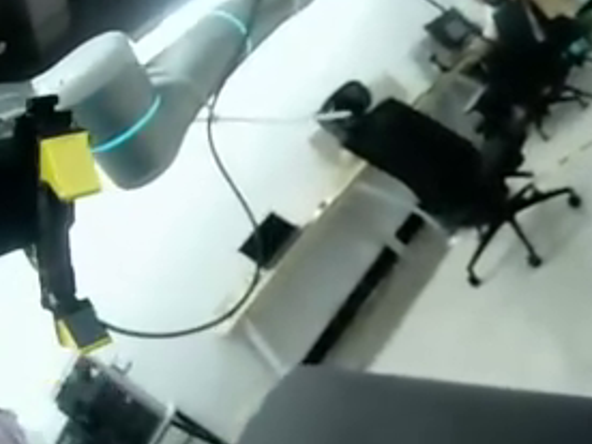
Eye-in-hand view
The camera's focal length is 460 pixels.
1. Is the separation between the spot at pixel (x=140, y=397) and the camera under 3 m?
yes
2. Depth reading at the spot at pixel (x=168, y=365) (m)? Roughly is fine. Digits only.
2.7
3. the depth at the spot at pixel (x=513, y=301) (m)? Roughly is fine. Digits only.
1.7
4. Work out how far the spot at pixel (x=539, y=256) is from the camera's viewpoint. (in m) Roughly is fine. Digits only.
1.7
